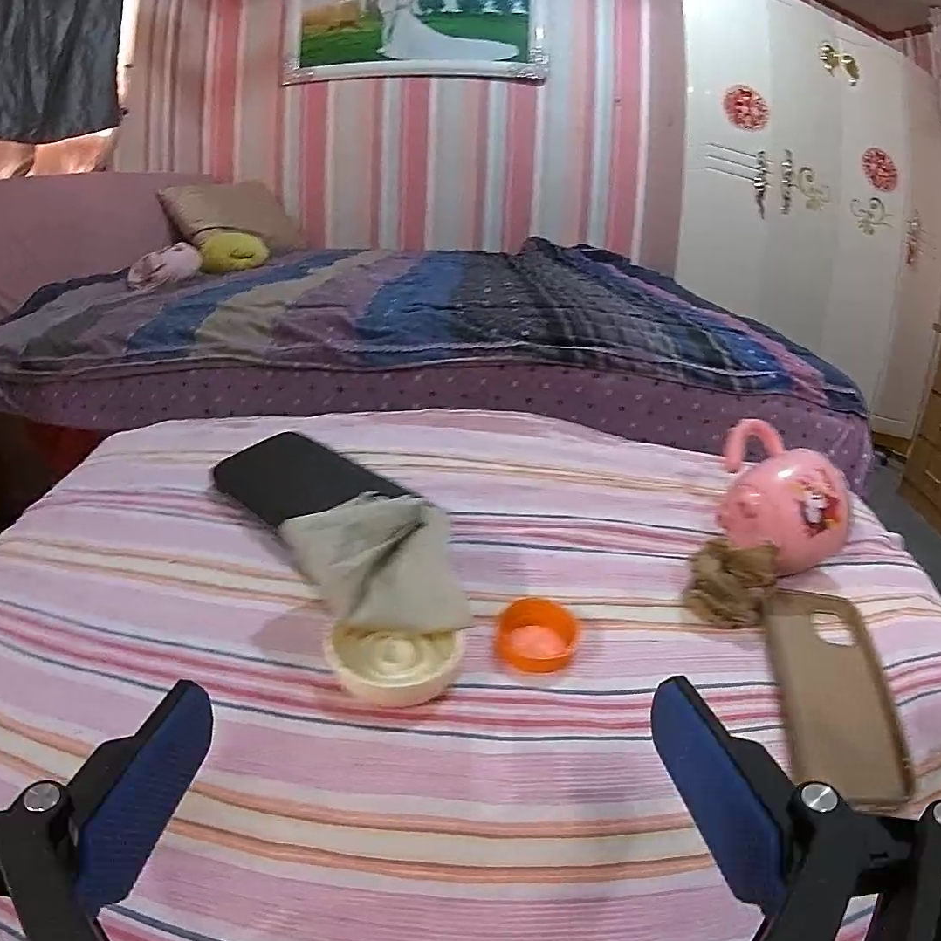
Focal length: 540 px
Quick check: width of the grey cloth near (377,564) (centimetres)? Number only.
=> 6.4
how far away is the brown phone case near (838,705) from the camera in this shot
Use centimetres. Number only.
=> 20.4
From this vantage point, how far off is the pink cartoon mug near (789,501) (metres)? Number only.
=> 0.266
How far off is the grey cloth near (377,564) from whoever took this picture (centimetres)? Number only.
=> 25.0
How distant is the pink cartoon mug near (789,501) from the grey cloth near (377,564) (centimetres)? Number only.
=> 23.9
